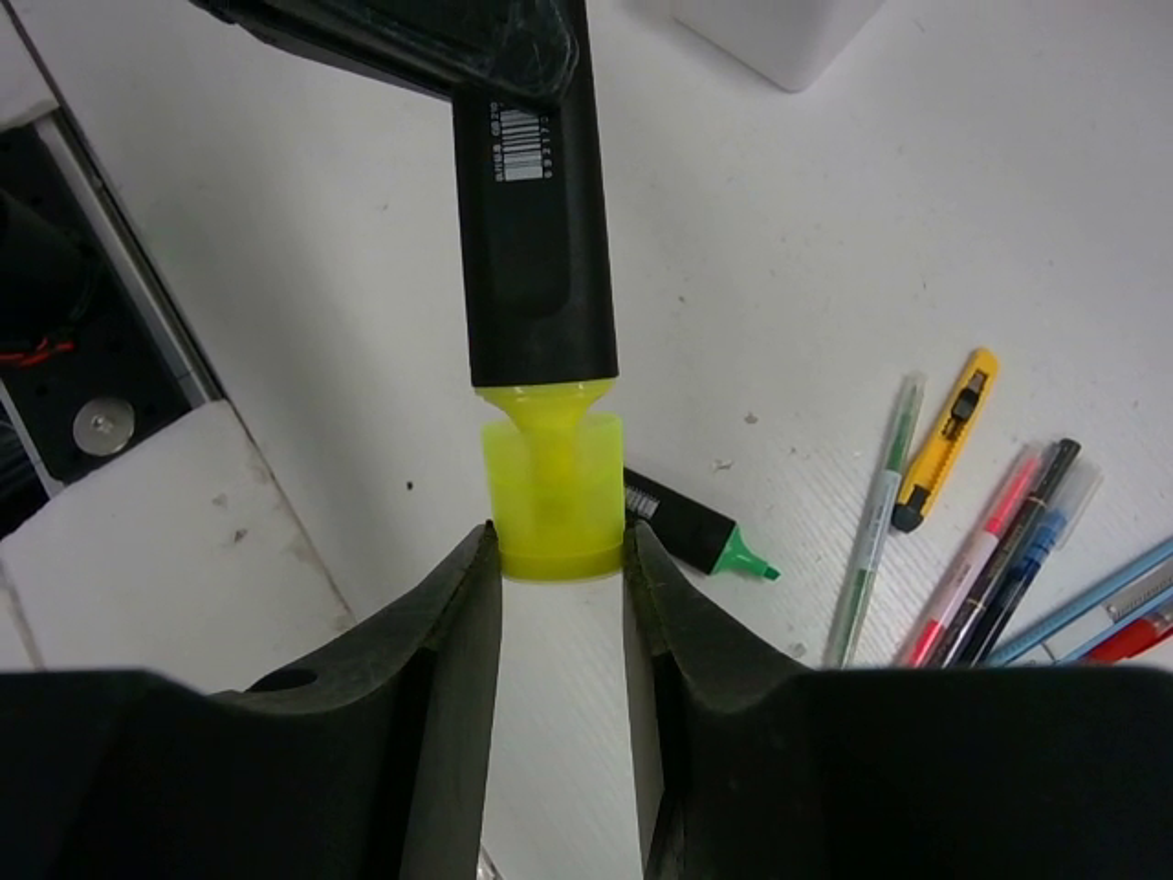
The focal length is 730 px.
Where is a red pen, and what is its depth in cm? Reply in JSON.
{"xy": [1133, 646], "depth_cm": 31.5}
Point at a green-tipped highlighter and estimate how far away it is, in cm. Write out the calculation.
Position in the image: (693, 532)
Endpoints: (683, 560), (708, 509)
Apparent size = √((708 - 683)² + (560 - 509)²) = 57 px
Actual size ≈ 2.5 cm
Distance = focal length × actual size / apparent size = 730 × 2.5 / 57 = 32.0 cm
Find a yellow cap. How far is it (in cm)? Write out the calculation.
Position in the image: (556, 457)
Endpoints: (548, 386), (562, 580)
Apparent size = √((562 - 548)² + (580 - 386)²) = 195 px
Actual size ≈ 3.6 cm
Distance = focal length × actual size / apparent size = 730 × 3.6 / 195 = 13.5 cm
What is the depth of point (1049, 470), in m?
0.335
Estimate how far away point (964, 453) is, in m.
0.344
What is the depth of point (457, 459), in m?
0.347
